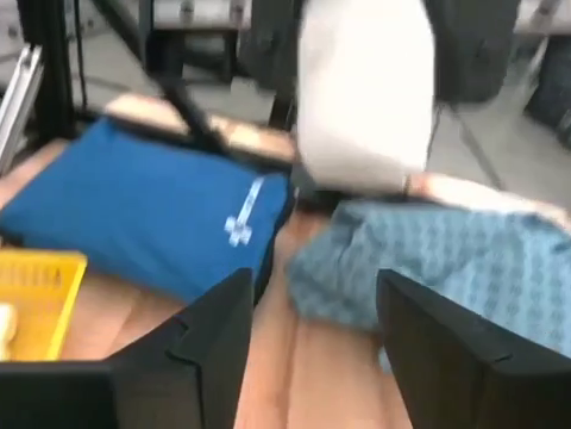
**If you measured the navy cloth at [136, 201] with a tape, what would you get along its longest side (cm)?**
approximately 21.1 cm

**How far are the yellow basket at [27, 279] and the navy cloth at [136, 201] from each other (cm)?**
approximately 9.5 cm

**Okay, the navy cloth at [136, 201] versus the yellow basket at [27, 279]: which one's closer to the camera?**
the yellow basket

